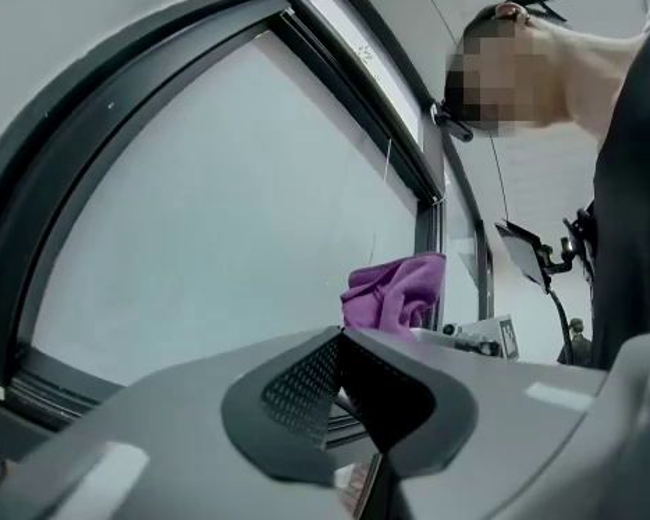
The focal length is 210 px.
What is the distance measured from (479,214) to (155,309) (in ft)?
8.905

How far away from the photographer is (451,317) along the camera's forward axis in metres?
1.136

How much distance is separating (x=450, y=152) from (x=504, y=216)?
1242 mm

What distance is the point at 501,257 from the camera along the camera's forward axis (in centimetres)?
247.2

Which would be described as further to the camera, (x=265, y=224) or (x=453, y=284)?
(x=453, y=284)

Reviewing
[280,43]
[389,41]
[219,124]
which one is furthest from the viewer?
[389,41]

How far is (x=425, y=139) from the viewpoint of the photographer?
0.950 meters

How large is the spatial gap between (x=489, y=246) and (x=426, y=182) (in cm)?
269.6

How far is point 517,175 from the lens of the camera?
1407 millimetres

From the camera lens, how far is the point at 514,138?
43.89 inches

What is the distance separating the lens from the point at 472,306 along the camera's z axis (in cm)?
165.6

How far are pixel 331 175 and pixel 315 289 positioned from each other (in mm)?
261

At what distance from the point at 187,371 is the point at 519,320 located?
327.7 cm

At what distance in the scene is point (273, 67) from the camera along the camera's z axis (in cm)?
34.0

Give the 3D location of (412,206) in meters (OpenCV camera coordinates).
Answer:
(0.343, -0.205, 0.758)

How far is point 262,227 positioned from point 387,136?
17.78 inches

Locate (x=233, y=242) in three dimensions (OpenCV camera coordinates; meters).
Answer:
(-0.141, -0.024, 0.310)

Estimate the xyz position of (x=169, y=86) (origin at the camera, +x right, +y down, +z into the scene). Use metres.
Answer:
(-0.210, -0.215, 0.184)

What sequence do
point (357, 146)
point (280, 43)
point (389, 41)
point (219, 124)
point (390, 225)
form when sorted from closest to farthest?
point (219, 124), point (280, 43), point (357, 146), point (390, 225), point (389, 41)

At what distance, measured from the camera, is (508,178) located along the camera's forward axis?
146.9 centimetres

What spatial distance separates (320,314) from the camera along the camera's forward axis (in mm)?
425

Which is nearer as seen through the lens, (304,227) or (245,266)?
(245,266)

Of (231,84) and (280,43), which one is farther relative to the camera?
(280,43)
